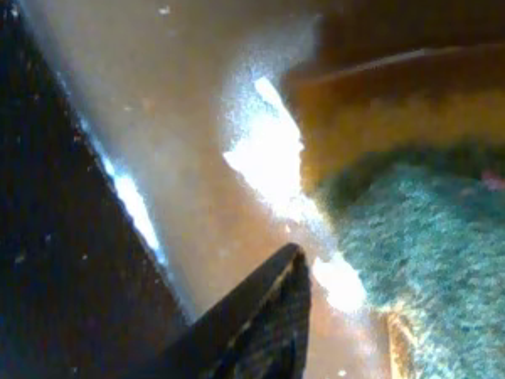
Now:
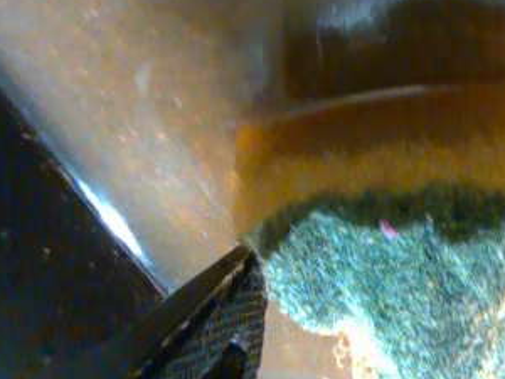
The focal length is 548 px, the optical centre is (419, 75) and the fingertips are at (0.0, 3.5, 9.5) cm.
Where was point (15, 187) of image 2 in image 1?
[61, 188]
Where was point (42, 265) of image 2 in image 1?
[80, 271]
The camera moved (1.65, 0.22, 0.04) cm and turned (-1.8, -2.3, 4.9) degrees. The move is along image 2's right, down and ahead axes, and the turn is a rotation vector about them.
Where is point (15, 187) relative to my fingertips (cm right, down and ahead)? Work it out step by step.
In image 1: (61, 188)
Lens distortion: small
With the camera's turn undone = (61, 188) rotated by (1.8, 2.3, -4.9) degrees = (104, 196)
Disparity in x = 104 − 15 = 89 px
Pixels from centre = 104 − 419 = -315 px
Depth = (focal length × move right − pixels from centre × move ahead) ÷ disparity = (548 × 1.65 − (-315) × 0.04) ÷ 89 = (904.2 − (-12.6)) ÷ 89 = 916.8 ÷ 89 = 10.3 cm
Right of the camera = (x − centre x) × depth ÷ focal length = (15 − 419) × 10.3 ÷ 548 = -7.6 cm
Down from the camera = (y − centre y) × depth ÷ focal length = (187 − 75) × 10.3 ÷ 548 = 2.1 cm
From the fingertips = (right, down, depth) − fingertips = (-7.6, 2.1, 10.3) − (0.0, 3.5, 9.5) = (-7.6, -1.4, 0.8) cm
Between the fingers? no
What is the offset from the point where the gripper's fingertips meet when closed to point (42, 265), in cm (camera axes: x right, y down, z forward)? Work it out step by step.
In image 1: (80, 271)
Lens distortion: small
With the camera's turn undone = (80, 271) rotated by (1.8, 2.3, -4.9) degrees = (130, 274)
Disparity in x = 130 − 42 = 88 px
Pixels from centre = 130 − 419 = -289 px
Depth = (focal length × move right − pixels from centre × move ahead) ÷ disparity = (548 × 1.65 − (-289) × 0.04) ÷ 88 = (904.2 − (-11.56)) ÷ 88 = 915.76 ÷ 88 = 10.4 cm
Right of the camera = (x − centre x) × depth ÷ focal length = (42 − 419) × 10.4 ÷ 548 = -7.2 cm
Down from the camera = (y − centre y) × depth ÷ focal length = (265 − 75) × 10.4 ÷ 548 = 3.6 cm
From the fingertips = (right, down, depth) − fingertips = (-7.2, 3.6, 10.4) − (0.0, 3.5, 9.5) = (-7.2, 0.1, 0.9) cm
Between the fingers? no
